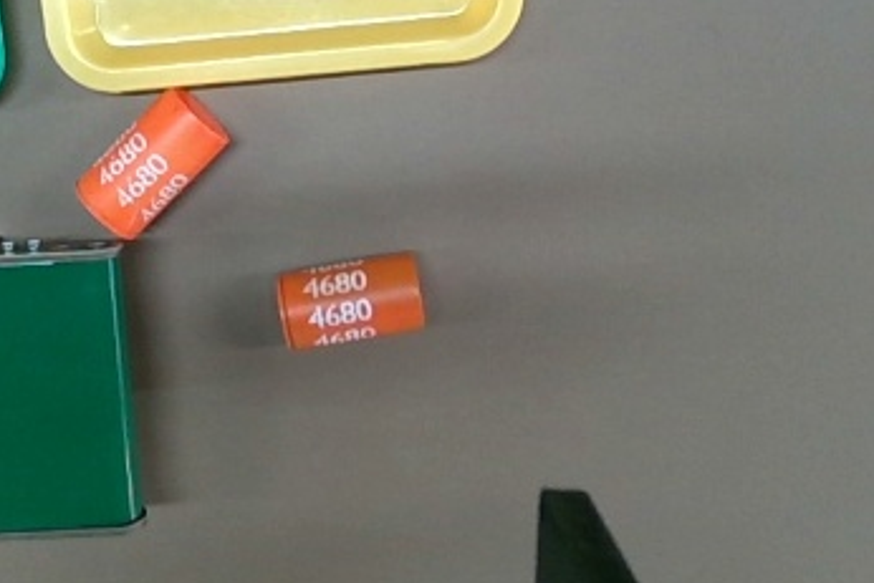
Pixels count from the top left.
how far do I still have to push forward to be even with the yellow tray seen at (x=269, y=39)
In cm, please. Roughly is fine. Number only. 41
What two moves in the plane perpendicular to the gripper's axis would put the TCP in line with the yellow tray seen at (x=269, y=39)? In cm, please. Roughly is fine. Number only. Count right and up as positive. [-2, 8]
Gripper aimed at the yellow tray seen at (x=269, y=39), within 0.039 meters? no
